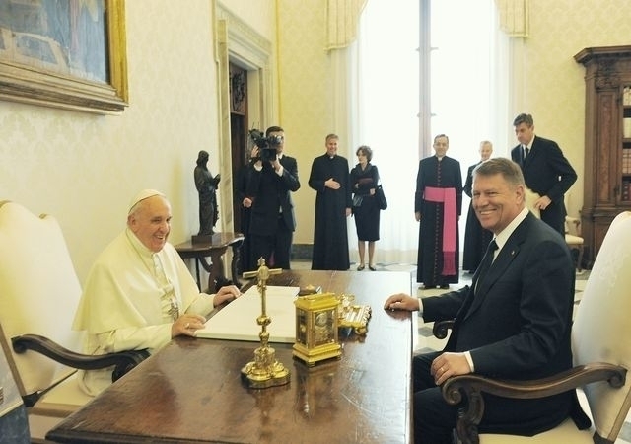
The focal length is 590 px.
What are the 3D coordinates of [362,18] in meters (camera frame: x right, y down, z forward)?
(0.58, -2.54, 7.37)

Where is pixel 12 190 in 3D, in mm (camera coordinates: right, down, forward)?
(-1358, -139, 2643)

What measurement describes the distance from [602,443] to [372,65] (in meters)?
6.29

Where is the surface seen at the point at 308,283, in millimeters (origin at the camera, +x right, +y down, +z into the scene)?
(-32, 269, 2578)

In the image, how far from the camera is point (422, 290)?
5.76 metres

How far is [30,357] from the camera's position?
6.86 feet

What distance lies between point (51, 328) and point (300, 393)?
1253mm

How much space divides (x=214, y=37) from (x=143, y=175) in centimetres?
187

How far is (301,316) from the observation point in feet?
5.30

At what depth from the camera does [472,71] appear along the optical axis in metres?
7.24

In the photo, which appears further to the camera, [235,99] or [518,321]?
[235,99]

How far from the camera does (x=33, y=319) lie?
212cm

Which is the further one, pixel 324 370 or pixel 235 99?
pixel 235 99

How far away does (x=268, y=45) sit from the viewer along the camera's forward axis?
7.21 meters

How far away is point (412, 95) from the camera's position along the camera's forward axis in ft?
24.3

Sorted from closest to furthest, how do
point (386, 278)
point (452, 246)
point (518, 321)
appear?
point (518, 321) < point (386, 278) < point (452, 246)

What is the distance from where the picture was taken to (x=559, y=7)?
7.01 metres

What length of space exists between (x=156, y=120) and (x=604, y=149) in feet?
16.4

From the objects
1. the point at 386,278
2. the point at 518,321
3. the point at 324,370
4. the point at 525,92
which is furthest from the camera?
the point at 525,92

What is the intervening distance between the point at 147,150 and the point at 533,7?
17.3ft

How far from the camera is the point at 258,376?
1.45 meters

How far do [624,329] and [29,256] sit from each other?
6.65ft

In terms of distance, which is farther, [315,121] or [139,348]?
[315,121]
